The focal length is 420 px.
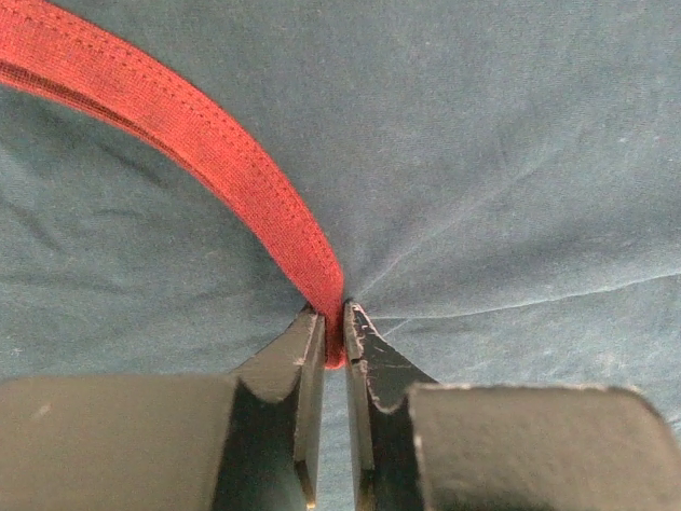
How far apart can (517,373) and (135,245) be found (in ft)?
0.56

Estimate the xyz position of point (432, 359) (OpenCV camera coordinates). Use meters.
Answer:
(0.039, 0.045, 0.180)

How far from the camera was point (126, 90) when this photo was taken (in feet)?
0.37

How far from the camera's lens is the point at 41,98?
12.4cm

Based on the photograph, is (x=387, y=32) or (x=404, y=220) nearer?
(x=387, y=32)

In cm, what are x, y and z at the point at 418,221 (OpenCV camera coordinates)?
(3.0, -1.3, 16.1)

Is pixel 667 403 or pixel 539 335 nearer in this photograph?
pixel 539 335

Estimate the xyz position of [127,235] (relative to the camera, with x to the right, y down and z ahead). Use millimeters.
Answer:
(-71, -7, 140)

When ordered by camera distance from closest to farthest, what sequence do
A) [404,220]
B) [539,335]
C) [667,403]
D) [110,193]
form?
[110,193] → [404,220] → [539,335] → [667,403]

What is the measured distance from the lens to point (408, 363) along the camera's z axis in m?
0.09

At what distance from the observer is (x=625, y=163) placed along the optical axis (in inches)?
6.84

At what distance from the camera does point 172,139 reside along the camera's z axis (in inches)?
4.64

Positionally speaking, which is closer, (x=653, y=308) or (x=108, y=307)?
(x=108, y=307)

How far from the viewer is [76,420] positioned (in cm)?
3.2

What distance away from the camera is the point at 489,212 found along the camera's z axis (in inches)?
6.56

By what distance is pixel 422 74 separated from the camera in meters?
0.15

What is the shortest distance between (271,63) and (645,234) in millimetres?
175

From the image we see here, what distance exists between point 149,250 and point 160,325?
0.03m

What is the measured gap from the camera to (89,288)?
0.467 ft

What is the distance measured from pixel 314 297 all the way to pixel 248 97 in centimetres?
6.9

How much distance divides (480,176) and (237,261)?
0.318 ft

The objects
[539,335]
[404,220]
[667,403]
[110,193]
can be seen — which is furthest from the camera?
[667,403]

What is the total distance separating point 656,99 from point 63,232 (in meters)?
0.23
